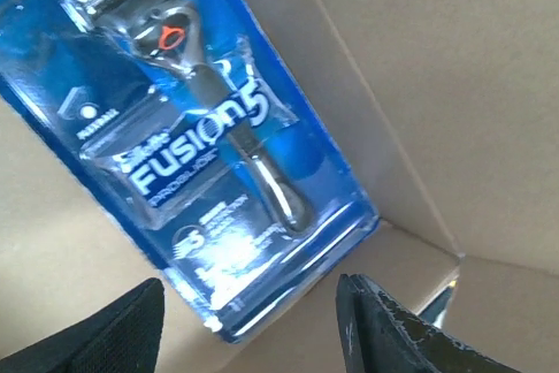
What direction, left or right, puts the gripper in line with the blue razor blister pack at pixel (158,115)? left
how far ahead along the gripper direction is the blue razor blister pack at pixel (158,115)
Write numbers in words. seventy-four millimetres
